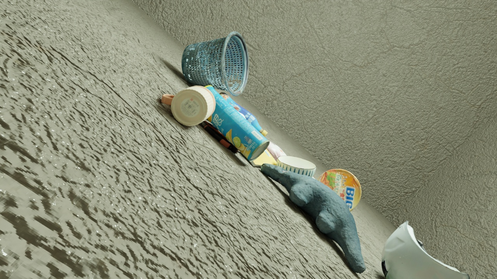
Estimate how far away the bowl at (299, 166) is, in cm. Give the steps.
Edge pixels: (277, 159), (315, 170)
Physical size ≈ 11.8 cm
Size in the image = √((315 - 277)² + (170 - 159)²) = 40 px
Focal length ≈ 360 px
Depth = focal length · physical size / size in the image = 360 · 11.8 / 40 = 106.2 cm
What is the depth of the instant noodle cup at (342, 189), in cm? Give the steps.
Edge pixels: (325, 171), (358, 204)
Physical size ≈ 15.6 cm
Size in the image = √((358 - 325)² + (204 - 171)²) = 47 px
Depth = focal length · physical size / size in the image = 360 · 15.6 / 47 = 119.5 cm
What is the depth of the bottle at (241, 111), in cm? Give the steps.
Edge pixels: (222, 92), (267, 134)
Physical size ≈ 21.8 cm
Size in the image = √((267 - 222)² + (134 - 92)²) = 62 px
Depth = focal length · physical size / size in the image = 360 · 21.8 / 62 = 126.6 cm
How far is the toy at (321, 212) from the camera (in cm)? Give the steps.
Edge pixels: (264, 164), (364, 271)
Physical size ≈ 36.3 cm
Size in the image = √((364 - 264)² + (271 - 164)²) = 146 px
Depth = focal length · physical size / size in the image = 360 · 36.3 / 146 = 89.5 cm
